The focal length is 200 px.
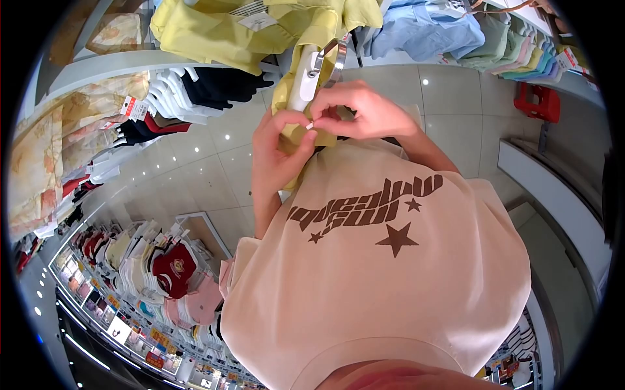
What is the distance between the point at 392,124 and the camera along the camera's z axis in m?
0.239

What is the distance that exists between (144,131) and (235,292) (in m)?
1.145

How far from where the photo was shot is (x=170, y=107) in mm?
639

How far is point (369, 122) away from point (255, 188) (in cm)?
19.7

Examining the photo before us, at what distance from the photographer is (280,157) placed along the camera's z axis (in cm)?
26.8

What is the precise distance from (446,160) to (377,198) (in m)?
0.195

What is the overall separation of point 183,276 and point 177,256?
20.3 cm

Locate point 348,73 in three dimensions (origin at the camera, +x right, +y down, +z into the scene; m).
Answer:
(0.262, -0.939, 1.259)

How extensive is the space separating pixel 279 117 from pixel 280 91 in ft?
0.141

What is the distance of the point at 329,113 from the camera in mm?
287

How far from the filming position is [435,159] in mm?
298

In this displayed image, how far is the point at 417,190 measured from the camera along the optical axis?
25.0cm

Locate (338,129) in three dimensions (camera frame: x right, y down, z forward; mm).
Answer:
(33, -92, 252)

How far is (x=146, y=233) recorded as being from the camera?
154.0cm

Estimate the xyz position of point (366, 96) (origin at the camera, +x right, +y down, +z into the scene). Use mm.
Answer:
(63, -123, 212)

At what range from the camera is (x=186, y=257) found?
155.2 centimetres

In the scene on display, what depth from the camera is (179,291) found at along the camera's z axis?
138.0 centimetres

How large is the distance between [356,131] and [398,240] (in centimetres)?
14.8
